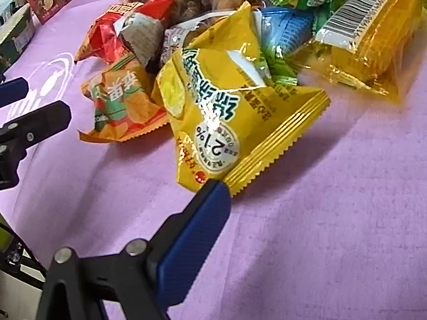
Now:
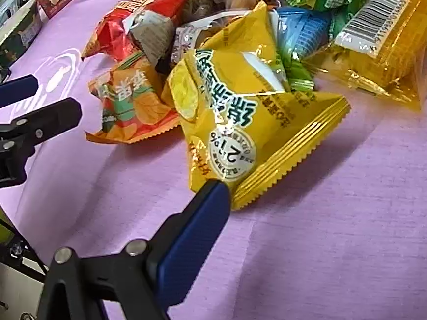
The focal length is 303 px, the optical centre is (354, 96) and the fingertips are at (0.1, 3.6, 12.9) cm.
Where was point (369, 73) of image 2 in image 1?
[349, 68]
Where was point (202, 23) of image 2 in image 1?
[190, 24]
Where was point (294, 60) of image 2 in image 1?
[277, 57]
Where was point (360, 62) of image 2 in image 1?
[341, 57]
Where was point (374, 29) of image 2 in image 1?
[353, 25]
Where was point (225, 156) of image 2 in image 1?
[210, 149]
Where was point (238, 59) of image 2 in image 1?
[222, 57]
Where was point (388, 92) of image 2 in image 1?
[369, 86]
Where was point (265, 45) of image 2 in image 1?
[249, 44]
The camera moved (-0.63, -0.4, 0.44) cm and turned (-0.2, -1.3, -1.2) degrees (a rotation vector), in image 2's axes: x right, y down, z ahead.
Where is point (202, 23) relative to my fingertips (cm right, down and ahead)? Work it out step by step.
Same point in image 1: (190, 24)
Lens distortion: too large to triangulate
Estimated depth ≈ 19.3 cm
Right of the camera ≈ -10.9 cm
Down from the camera ≈ -5.2 cm
From the fingertips = (right, down, depth) - fingertips = (-10.9, -5.2, 19.3) - (0.1, 3.6, 12.9) = (-11.0, -8.8, 6.4) cm
If I closed now, would that point be between the fingertips? no
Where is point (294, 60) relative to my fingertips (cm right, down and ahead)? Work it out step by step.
Same point in image 1: (277, 57)
Lens distortion: small
Corrected for the turn = (277, 57) rotated by (0.2, 1.3, 1.2) degrees = (285, 55)
Disparity in x = 285 - 294 = -9 px, too small to triangulate
Estimated depth ≈ 17.8 cm
Right of the camera = (x - centre x) · depth / focal length = (294 - 354) · 17.8 / 303 = -3.5 cm
Down from the camera = (y - centre y) · depth / focal length = (60 - 96) · 17.8 / 303 = -2.1 cm
From the fingertips = (right, down, depth) - fingertips = (-3.5, -2.1, 17.8) - (0.1, 3.6, 12.9) = (-3.6, -5.7, 4.9) cm
If I closed now, would that point be between the fingertips? no
